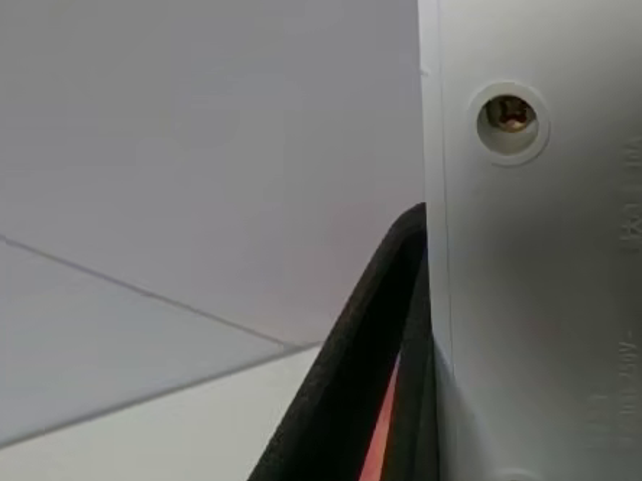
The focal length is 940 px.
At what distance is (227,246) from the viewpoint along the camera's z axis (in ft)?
1.47

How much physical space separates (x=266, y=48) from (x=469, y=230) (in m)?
0.23

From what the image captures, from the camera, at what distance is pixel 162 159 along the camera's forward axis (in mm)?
384

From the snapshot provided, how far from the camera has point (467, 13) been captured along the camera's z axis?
94 millimetres

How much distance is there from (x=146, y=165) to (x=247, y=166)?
1.44 inches

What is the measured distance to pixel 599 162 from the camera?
0.09 meters

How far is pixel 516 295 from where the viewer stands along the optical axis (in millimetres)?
101

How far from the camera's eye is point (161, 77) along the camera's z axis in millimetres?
337

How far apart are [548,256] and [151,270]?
15.15 inches

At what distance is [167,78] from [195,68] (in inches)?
0.45

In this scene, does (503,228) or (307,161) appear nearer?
(503,228)

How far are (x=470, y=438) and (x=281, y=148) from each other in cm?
27.3

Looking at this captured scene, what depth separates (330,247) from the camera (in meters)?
0.45

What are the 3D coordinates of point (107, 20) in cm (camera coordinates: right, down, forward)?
(-6.2, -6.7, 31.3)

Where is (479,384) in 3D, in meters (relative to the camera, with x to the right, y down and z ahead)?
(0.018, 0.016, 0.106)

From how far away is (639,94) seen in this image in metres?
0.09

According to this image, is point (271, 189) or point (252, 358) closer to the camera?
point (271, 189)

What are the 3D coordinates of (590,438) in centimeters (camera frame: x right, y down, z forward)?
(3.1, 2.3, 10.4)

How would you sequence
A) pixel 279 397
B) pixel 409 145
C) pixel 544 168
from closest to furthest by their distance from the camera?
pixel 544 168 < pixel 409 145 < pixel 279 397

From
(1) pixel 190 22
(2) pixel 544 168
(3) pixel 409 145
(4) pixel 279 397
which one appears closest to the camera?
(2) pixel 544 168

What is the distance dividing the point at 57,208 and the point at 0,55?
3.88 inches

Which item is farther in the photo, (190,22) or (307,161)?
(307,161)

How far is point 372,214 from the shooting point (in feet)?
1.38
